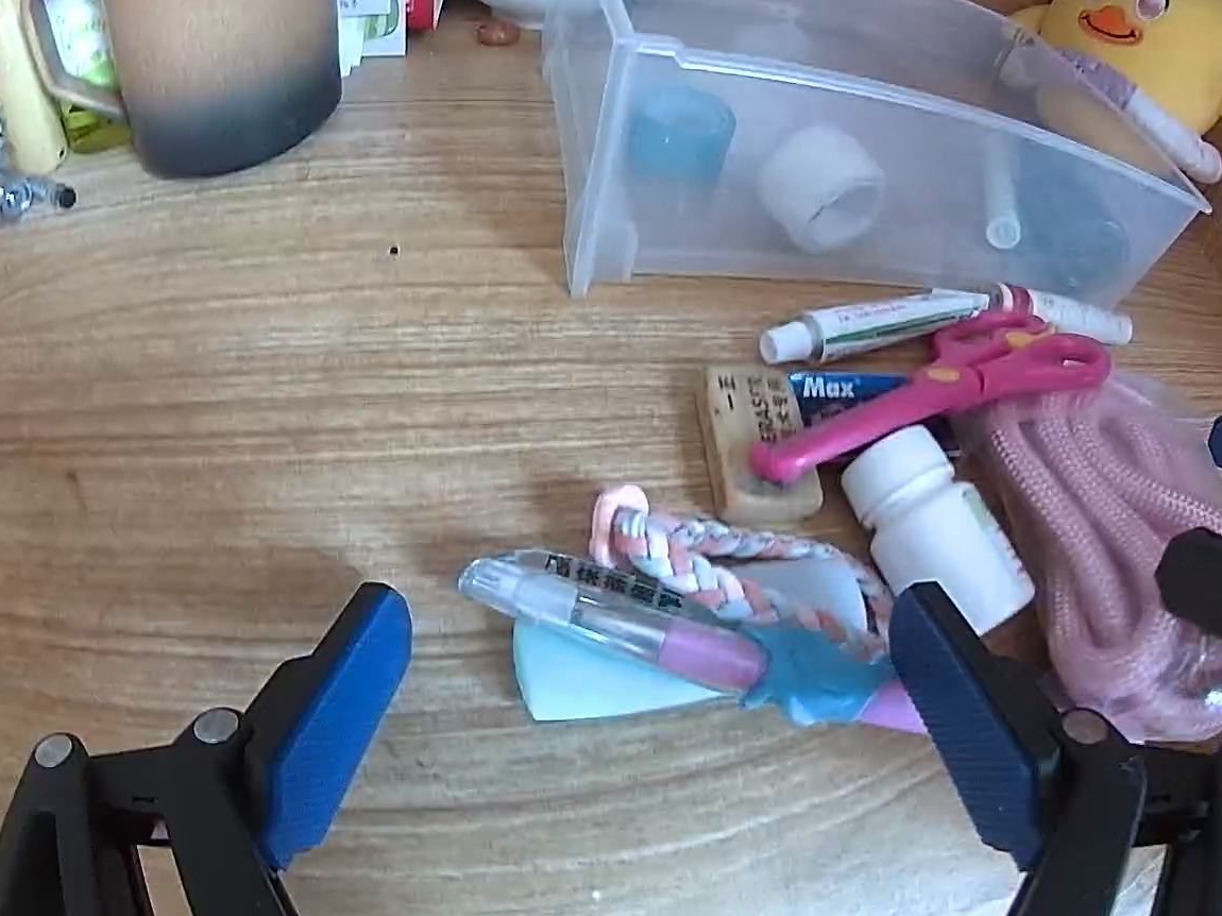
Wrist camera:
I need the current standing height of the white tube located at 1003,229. 2.5 inches
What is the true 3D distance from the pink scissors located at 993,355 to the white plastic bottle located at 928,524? 3.0 inches
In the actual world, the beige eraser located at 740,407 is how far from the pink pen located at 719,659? 2.6 inches
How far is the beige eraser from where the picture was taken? 6.1 inches
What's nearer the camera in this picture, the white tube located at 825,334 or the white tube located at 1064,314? the white tube located at 825,334
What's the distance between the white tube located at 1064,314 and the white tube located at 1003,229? 1.9 inches
